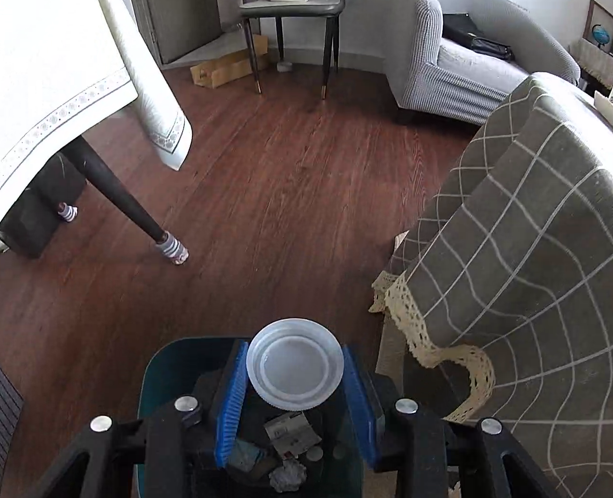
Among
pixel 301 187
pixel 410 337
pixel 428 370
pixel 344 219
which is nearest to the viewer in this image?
pixel 410 337

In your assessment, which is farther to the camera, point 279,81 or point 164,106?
point 279,81

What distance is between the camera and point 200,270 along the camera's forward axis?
664mm

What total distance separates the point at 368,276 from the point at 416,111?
2.728 feet

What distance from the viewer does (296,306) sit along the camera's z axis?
612mm

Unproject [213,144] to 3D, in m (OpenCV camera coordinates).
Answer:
(-0.324, -0.376, 0.969)

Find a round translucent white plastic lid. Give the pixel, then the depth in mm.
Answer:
(296, 372), 119 mm

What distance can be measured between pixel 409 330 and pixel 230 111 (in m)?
1.16

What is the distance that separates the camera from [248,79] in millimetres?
1338

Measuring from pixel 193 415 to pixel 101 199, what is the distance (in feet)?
3.41

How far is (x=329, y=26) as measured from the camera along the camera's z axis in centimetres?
91.5

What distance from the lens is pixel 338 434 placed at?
1.448 feet

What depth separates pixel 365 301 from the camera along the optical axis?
61.7 cm

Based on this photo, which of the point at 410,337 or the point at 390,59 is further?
the point at 390,59

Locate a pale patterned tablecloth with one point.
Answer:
(9, 76)

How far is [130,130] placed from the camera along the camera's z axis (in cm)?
110.5

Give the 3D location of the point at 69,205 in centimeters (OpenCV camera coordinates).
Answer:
(-80.2, -16.8, 76.6)

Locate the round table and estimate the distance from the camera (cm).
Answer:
(538, 292), 14.1 cm

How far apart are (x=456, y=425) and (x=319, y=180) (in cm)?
81.2

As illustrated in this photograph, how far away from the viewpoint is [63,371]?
1.617 ft

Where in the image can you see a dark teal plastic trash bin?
(163, 388)

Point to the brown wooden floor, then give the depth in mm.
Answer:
[278,196], 803 mm
